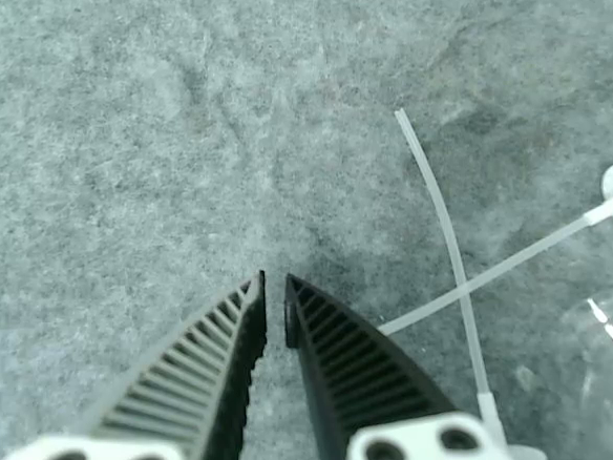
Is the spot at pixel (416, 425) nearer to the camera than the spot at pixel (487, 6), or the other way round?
Should be the spot at pixel (416, 425).
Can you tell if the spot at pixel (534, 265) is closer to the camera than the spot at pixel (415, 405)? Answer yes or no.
no
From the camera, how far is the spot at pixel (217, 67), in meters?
Maybe 0.168 m.
